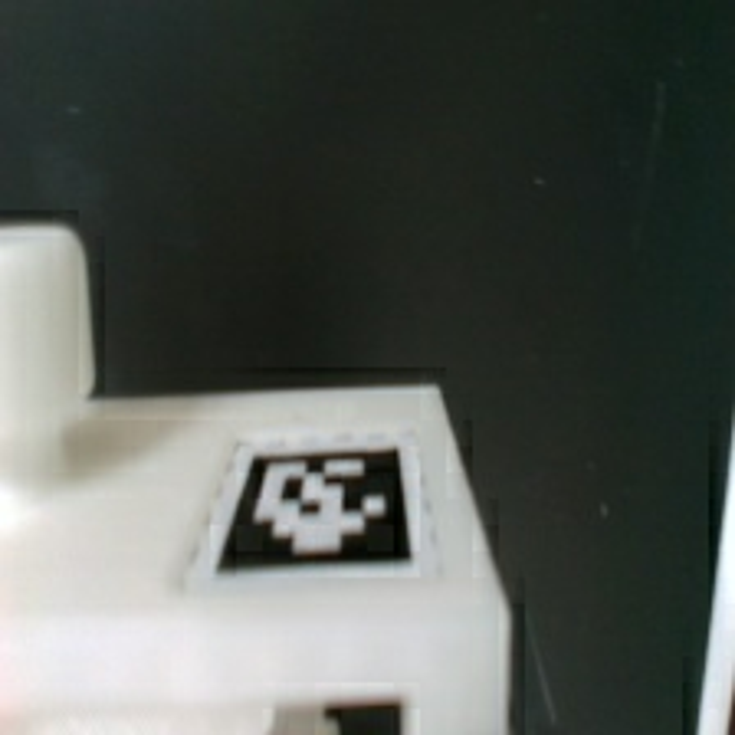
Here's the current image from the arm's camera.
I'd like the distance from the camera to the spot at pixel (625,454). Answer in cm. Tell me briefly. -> About 16.0 centimetres.
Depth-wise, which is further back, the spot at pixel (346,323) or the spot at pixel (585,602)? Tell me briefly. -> the spot at pixel (585,602)
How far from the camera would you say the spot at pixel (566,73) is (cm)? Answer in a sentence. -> I'd estimate 13.9 centimetres.
